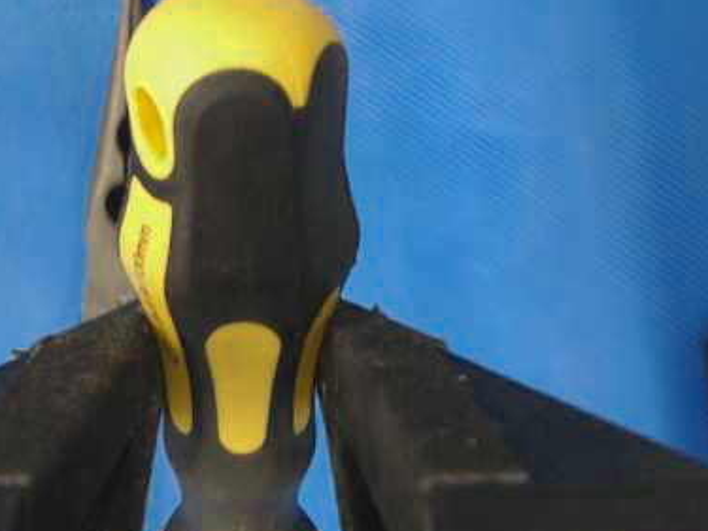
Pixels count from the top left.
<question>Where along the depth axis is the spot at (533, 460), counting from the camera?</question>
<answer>Its depth is about 0.097 m.</answer>
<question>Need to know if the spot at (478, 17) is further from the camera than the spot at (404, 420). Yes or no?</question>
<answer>Yes</answer>
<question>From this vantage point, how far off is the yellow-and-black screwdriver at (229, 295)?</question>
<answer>Looks like 0.122 m.</answer>
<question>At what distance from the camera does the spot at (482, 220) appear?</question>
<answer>That's 0.259 m.</answer>
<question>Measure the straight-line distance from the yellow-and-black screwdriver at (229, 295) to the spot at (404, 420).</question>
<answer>It comes to 0.023 m.</answer>
